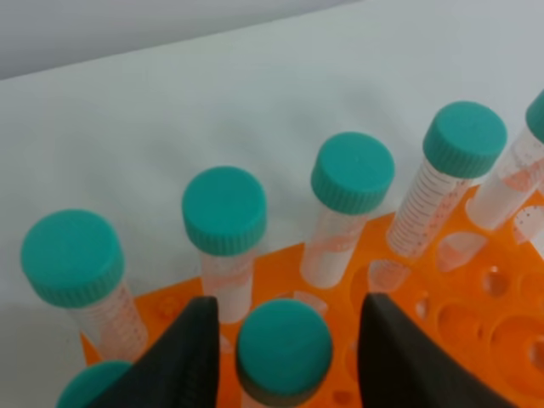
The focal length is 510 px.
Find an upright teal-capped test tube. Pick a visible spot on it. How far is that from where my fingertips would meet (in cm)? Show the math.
Where the fingertips would meet: at (290, 333), depth ≈ 12.4 cm
Upright teal-capped test tube: at (285, 348), depth ≈ 10.1 cm
Forward = object depth − fingertip depth = 10.1 − 12.4 = -2.3 cm
Right of the fingertips ≈ -0.2 cm
Down from the fingertips ≈ -0.2 cm
Distance = √(forward² + right² + down²) = √((-2.3)² + (-0.2)² + (-0.2)²) = 2.3 cm
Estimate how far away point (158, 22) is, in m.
0.314
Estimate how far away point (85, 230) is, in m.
0.112
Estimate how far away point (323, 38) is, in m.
0.330
